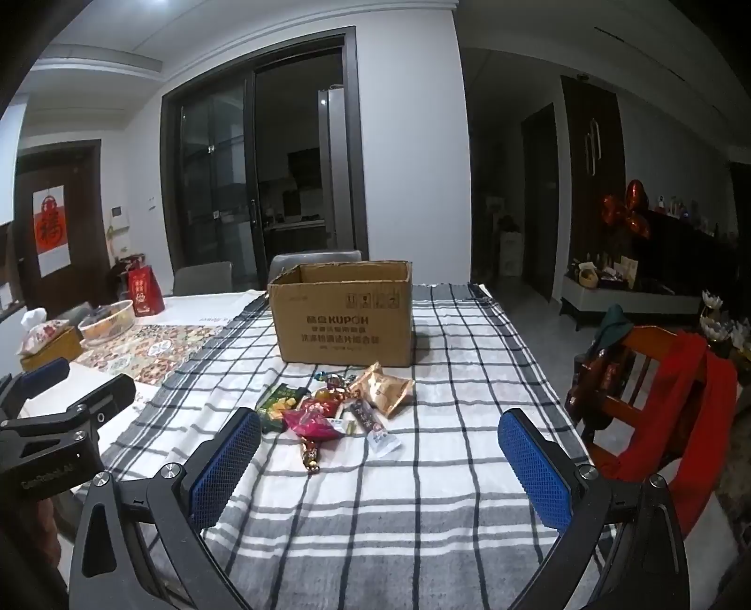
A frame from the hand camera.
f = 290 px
Is the cardboard box near [345, 324] small enough across to fit a 0.1 metres opening?
A) Yes
B) No
Answer: B)
Camera-to-cardboard box near [345, 324] range?
A) 2.38 metres
B) 0.80 metres
C) 0.46 metres
D) 1.38 metres
Answer: C)
